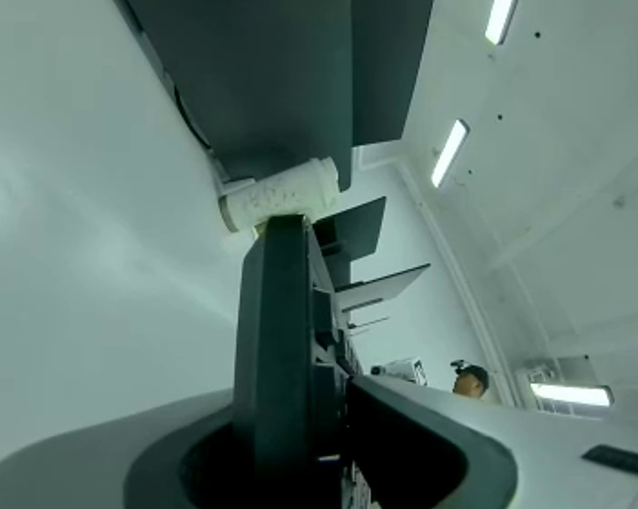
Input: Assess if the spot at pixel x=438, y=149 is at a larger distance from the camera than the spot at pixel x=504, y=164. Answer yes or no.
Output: yes
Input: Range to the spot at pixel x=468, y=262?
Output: Close to 4.44 metres.
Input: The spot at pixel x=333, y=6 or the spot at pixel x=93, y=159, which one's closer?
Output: The spot at pixel x=93, y=159 is closer to the camera.
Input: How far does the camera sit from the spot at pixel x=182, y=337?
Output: Roughly 0.21 metres.
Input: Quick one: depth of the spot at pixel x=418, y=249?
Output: That's 4.65 metres.
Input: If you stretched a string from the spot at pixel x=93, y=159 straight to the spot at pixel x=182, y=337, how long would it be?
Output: 0.15 metres
